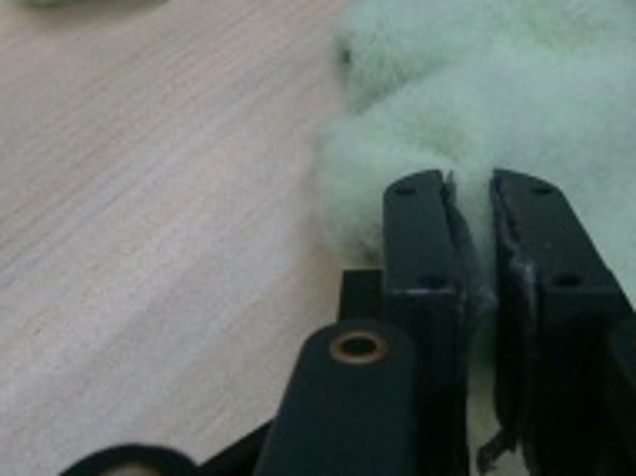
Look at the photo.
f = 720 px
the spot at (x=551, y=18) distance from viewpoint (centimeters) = 14.0
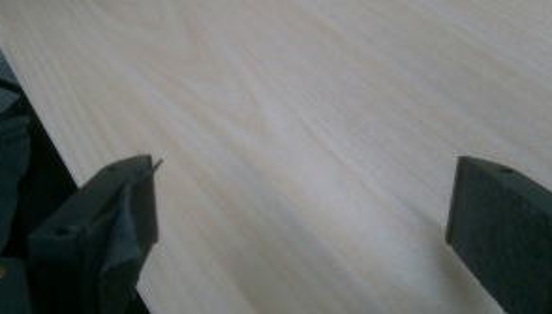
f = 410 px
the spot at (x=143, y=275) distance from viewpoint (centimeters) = 12.6
